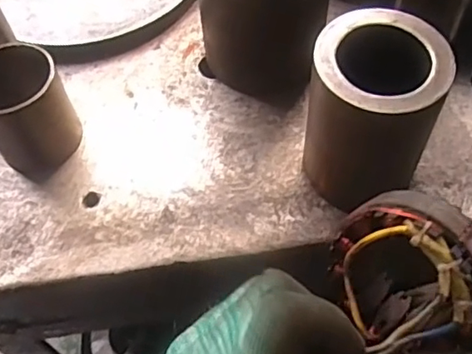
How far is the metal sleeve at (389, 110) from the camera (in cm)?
40.1
